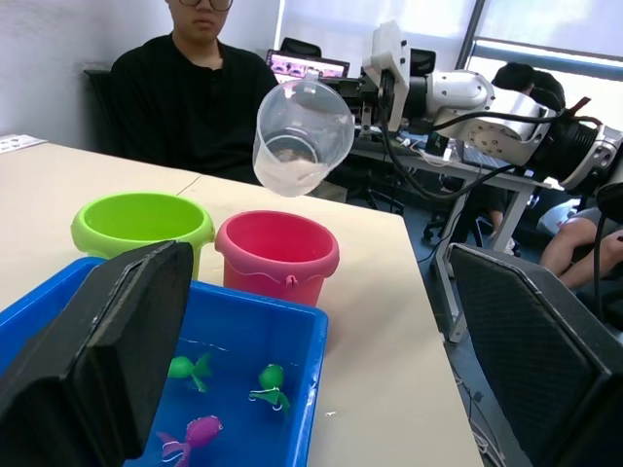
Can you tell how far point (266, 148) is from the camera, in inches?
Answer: approx. 15.1in
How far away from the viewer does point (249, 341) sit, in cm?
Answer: approx. 28.9cm
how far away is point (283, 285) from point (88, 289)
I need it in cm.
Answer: approx. 24.7cm
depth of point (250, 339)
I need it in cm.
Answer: approx. 28.8cm
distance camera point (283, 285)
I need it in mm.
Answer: approx. 312mm
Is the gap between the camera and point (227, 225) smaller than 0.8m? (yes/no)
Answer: yes
